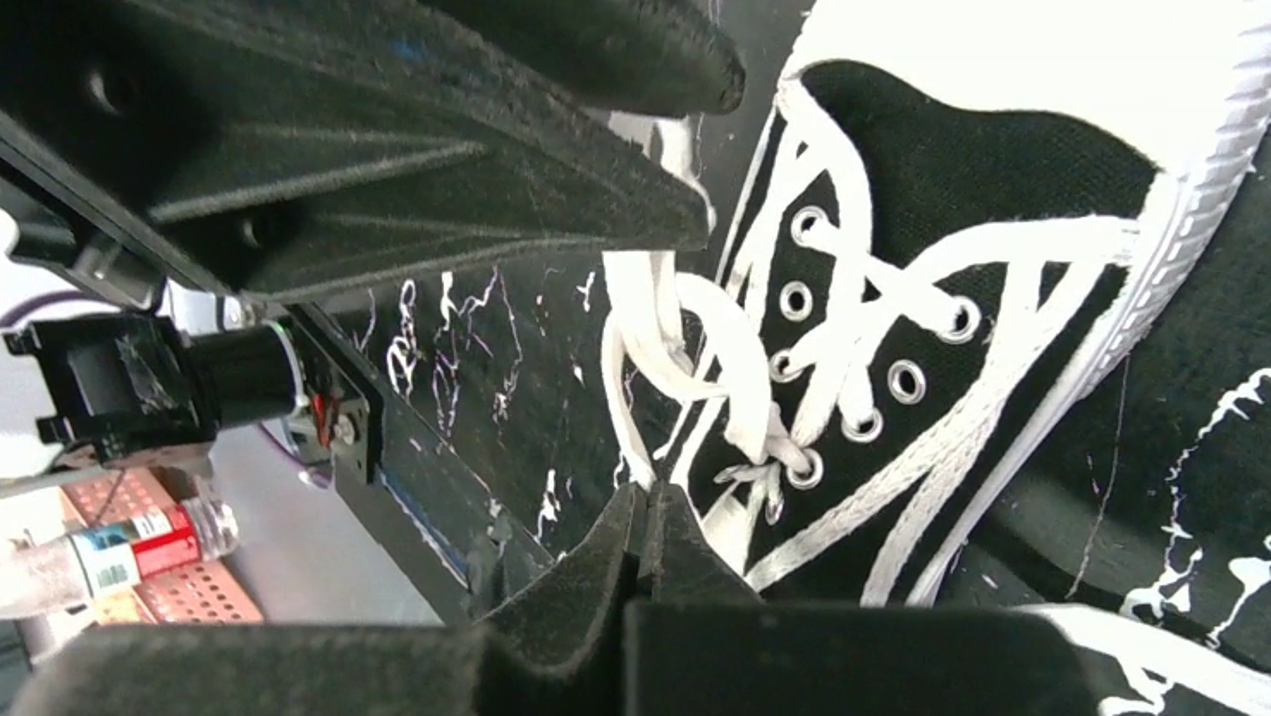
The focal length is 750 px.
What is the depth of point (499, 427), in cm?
34.8
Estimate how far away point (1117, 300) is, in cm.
12.9
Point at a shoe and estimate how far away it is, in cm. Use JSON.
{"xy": [1012, 135], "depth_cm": 12.8}
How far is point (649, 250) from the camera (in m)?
0.121
